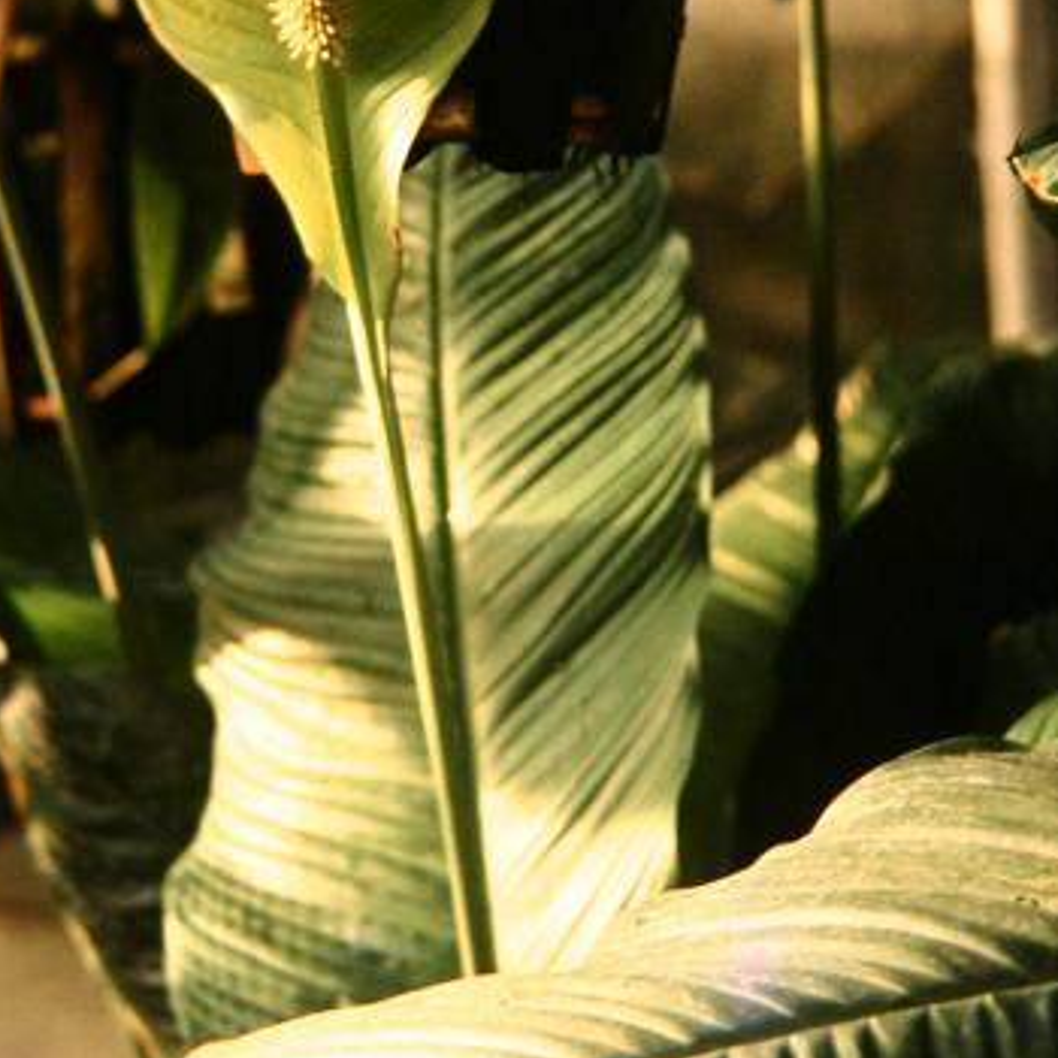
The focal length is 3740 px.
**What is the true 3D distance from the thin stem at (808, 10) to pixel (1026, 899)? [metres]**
about 0.49 meters

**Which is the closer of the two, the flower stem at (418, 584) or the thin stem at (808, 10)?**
the flower stem

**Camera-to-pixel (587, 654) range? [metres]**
about 1.30 meters

